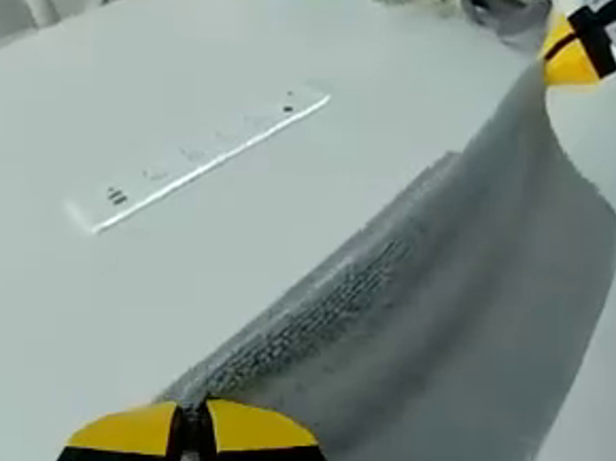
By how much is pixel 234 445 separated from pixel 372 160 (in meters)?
0.339

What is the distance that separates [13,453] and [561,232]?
41.5cm

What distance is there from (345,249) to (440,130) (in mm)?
193

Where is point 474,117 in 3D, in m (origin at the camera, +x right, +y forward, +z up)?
(0.186, 0.455, 0.116)

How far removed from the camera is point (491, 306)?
0.274 metres

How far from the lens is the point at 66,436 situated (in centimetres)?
21.5

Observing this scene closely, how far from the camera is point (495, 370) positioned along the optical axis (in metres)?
0.244

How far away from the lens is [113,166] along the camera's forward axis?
391 millimetres

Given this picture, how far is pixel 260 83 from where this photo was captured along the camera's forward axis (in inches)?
19.72

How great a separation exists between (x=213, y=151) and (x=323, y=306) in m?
0.292

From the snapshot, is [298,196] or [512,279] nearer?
[512,279]

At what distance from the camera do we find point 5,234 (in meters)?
0.325

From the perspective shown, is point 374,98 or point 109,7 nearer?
point 374,98

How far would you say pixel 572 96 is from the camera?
50.2 centimetres

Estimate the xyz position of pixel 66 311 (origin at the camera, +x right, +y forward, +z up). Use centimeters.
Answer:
(-16.5, 27.8, -6.0)

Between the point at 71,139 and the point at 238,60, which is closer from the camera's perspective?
the point at 71,139

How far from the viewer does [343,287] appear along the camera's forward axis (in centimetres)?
15.5
